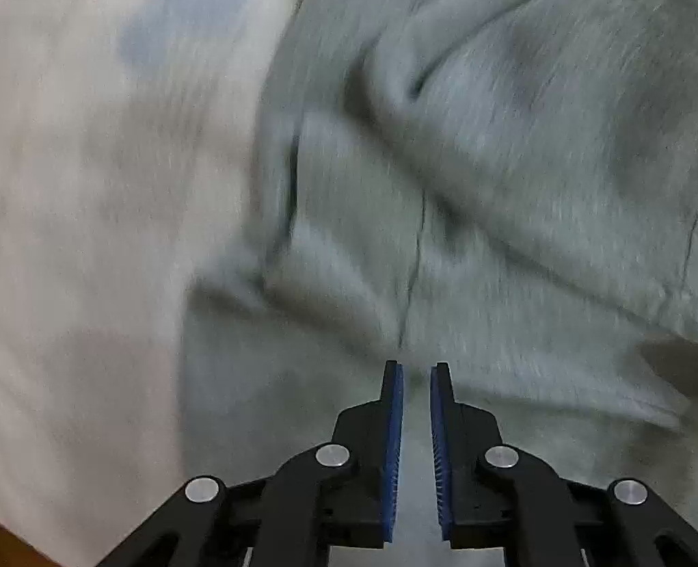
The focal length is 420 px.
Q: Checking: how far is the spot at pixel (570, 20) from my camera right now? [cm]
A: 15 centimetres
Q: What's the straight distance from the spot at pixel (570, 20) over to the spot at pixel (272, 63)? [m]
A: 0.15 metres
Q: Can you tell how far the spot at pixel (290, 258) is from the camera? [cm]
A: 19 centimetres
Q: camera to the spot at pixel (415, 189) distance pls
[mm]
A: 184 millimetres
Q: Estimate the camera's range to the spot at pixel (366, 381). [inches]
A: 8 inches
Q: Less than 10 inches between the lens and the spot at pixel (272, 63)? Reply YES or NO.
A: YES
